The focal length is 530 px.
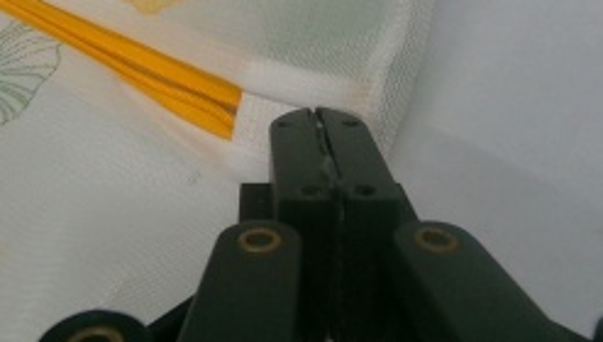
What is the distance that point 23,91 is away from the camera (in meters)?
0.133

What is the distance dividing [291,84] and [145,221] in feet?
0.127

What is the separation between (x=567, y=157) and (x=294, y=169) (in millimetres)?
57

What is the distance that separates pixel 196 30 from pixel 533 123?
0.072 meters

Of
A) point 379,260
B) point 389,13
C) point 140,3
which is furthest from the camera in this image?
point 140,3

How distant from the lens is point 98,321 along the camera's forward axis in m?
0.058

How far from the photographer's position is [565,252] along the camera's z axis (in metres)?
0.099

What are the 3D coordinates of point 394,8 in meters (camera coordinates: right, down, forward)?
(0.017, -0.030, 0.095)

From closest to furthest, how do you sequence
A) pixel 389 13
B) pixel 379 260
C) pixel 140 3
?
pixel 379 260 → pixel 389 13 → pixel 140 3

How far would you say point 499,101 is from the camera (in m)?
0.109

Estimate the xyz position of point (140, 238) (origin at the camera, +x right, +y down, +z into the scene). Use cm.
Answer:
(-3.1, 1.3, 10.1)

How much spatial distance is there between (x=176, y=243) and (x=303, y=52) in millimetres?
43

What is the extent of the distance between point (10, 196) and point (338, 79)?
78mm

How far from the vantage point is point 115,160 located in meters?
0.111

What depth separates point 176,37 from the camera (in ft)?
0.383

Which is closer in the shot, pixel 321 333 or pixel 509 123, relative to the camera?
pixel 321 333

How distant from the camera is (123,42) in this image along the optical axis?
0.420 feet

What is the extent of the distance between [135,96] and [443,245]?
0.252ft

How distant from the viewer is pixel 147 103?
0.114 m

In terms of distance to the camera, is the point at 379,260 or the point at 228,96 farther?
the point at 228,96

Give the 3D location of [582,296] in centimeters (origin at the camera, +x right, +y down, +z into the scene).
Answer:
(4.8, 2.1, 9.7)

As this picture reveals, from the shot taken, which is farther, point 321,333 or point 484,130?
point 484,130

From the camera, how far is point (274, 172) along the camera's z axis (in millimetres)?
78
